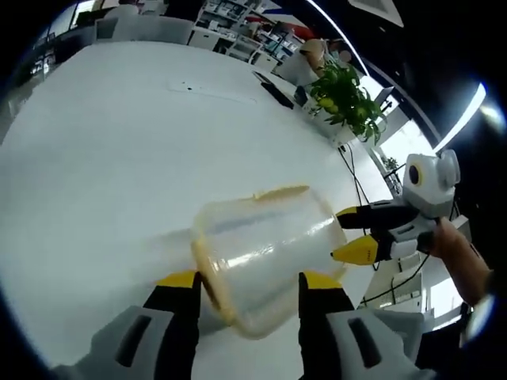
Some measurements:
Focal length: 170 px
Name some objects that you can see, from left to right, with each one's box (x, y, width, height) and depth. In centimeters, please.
- green potted plant: [310, 62, 75, 82], 49.3 cm
- green potted plant: [382, 157, 16, 15], 278.9 cm

